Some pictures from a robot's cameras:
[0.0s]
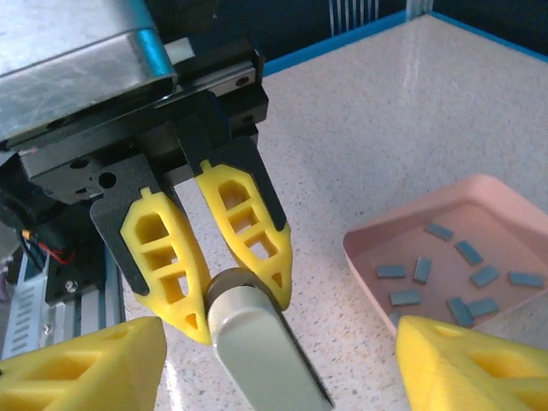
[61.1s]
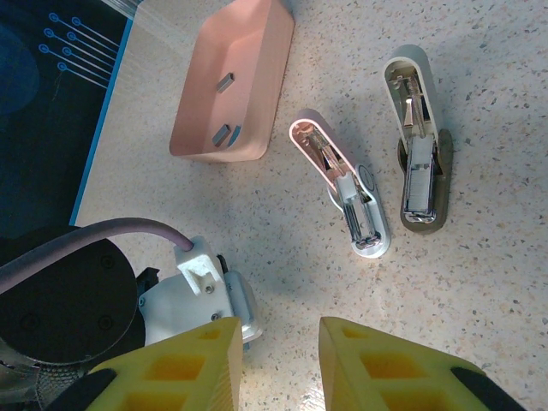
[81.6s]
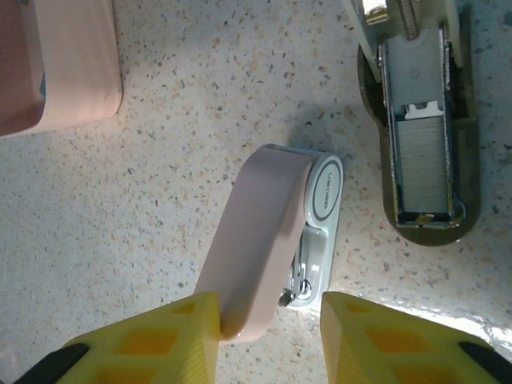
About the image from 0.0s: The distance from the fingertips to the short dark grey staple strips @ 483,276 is 11.9 inches.
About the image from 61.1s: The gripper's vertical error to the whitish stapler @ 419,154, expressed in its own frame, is 0.4 inches up.
